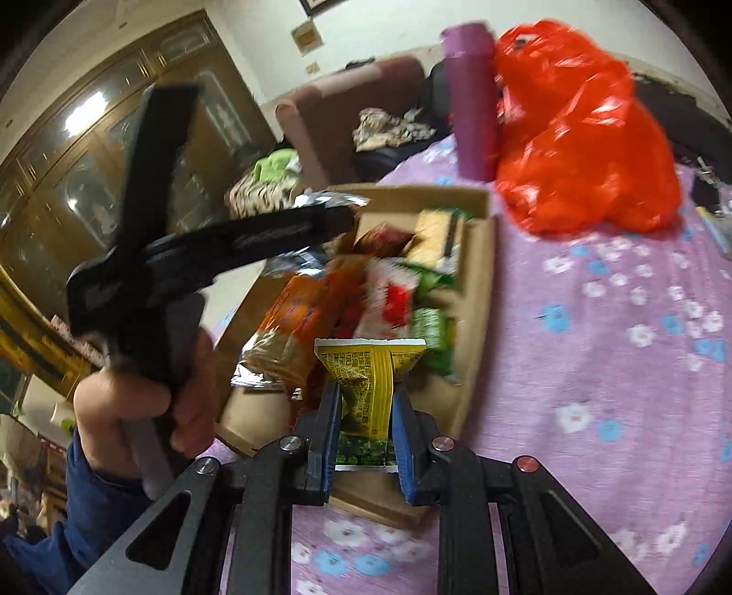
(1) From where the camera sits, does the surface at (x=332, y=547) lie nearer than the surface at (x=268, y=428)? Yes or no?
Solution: Yes.
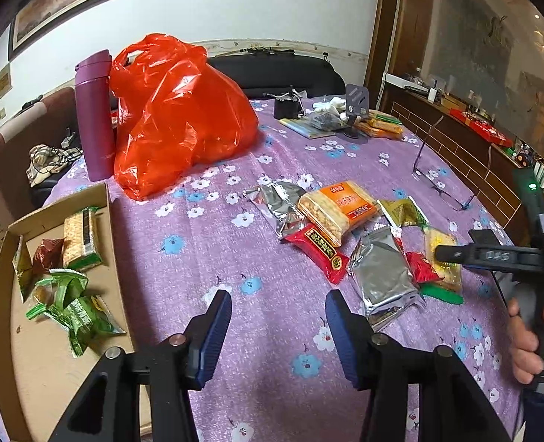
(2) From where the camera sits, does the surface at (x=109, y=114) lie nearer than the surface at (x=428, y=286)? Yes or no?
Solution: No.
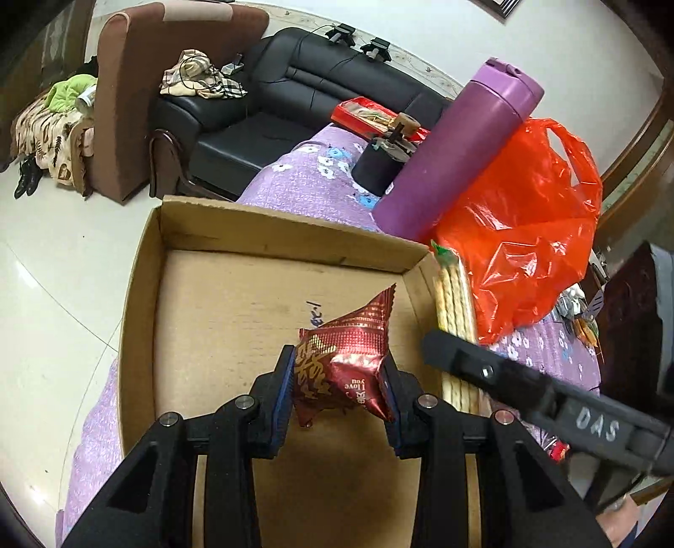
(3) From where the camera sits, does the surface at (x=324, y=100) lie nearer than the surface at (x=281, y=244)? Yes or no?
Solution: No.
